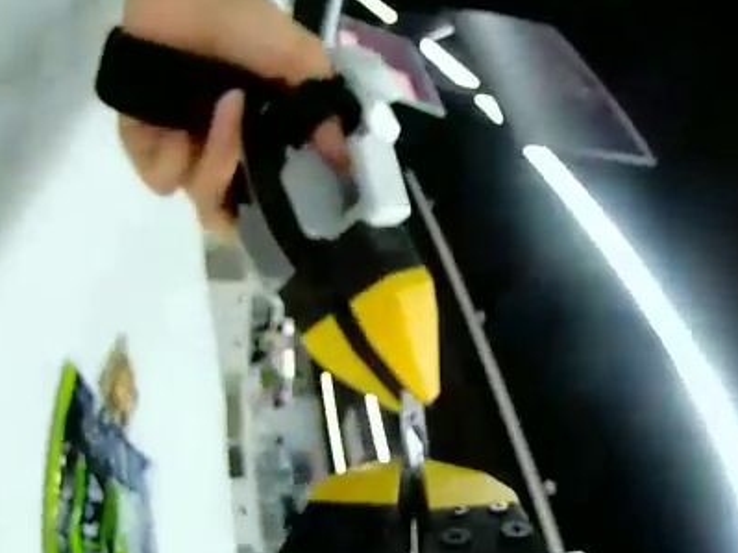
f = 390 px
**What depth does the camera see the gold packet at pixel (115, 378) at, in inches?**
The z-distance from the camera to the gold packet at pixel (115, 378) is 8.8 in.

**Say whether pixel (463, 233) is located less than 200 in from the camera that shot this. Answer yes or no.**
Yes.

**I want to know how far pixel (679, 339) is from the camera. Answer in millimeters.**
Pixel (679, 339) appears at a camera distance of 1344 mm.

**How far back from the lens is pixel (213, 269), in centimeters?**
The estimated depth of pixel (213, 269) from the camera is 301.1 cm.

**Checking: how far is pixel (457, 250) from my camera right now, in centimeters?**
Pixel (457, 250) sits 373.0 cm from the camera.

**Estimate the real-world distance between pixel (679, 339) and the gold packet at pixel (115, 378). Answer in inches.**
Straight-line distance, pixel (679, 339) to the gold packet at pixel (115, 378): 76.1 in.

